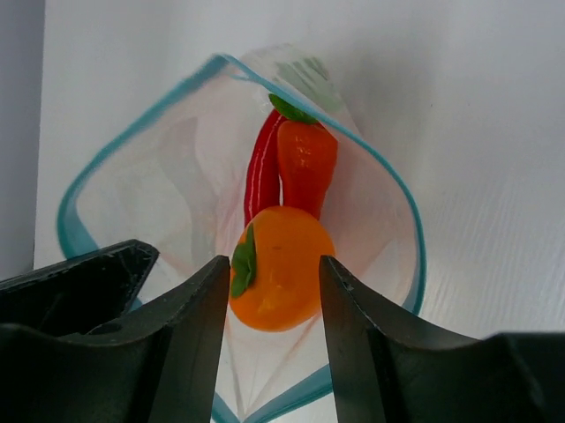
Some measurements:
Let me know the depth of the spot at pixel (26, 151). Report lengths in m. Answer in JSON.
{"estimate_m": 0.571}
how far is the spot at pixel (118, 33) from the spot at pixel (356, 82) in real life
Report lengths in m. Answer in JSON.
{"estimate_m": 0.314}
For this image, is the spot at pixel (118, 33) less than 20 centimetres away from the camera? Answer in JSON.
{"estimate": false}
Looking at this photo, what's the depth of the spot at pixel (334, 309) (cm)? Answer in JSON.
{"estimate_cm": 11.1}
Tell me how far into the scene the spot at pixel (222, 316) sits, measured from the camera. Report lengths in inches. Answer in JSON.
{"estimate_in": 5.0}
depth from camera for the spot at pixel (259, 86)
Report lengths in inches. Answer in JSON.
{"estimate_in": 12.3}
